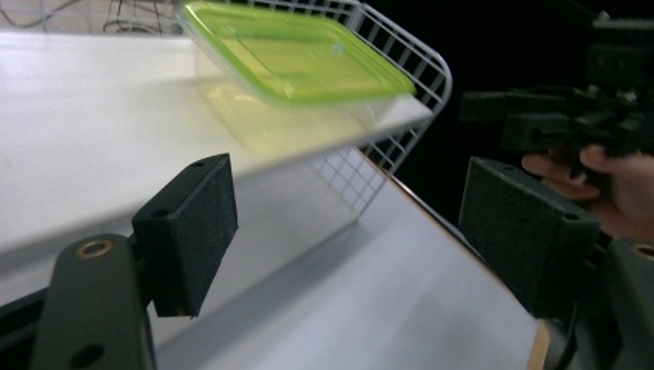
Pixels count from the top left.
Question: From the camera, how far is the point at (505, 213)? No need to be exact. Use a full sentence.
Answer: Seen from the camera, the point at (505, 213) lies at a depth of 0.09 metres.

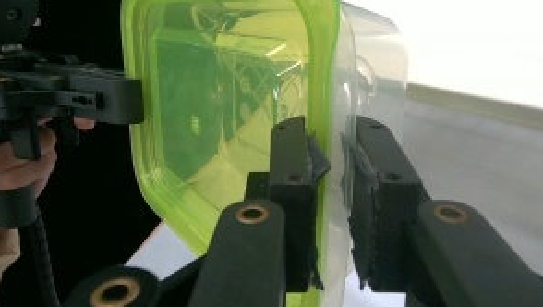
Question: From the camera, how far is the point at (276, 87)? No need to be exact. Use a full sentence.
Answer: Seen from the camera, the point at (276, 87) lies at a depth of 0.17 metres.

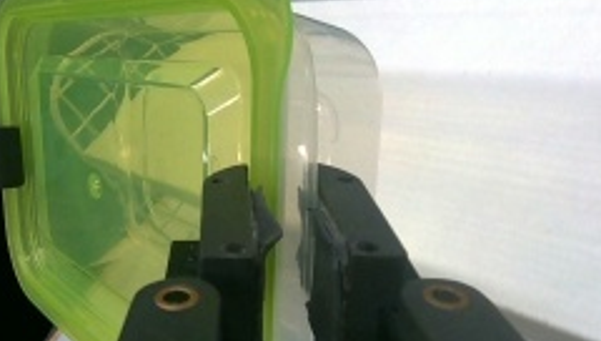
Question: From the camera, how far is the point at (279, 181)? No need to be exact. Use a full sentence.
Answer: Seen from the camera, the point at (279, 181) lies at a depth of 0.10 metres.

